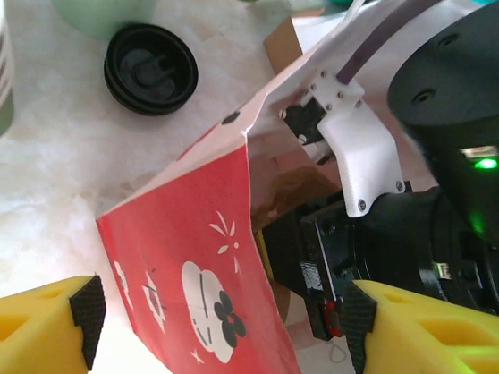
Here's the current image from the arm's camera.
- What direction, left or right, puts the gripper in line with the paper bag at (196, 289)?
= left
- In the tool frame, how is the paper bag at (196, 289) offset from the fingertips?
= left by 12 mm / down by 40 mm / forward by 42 mm
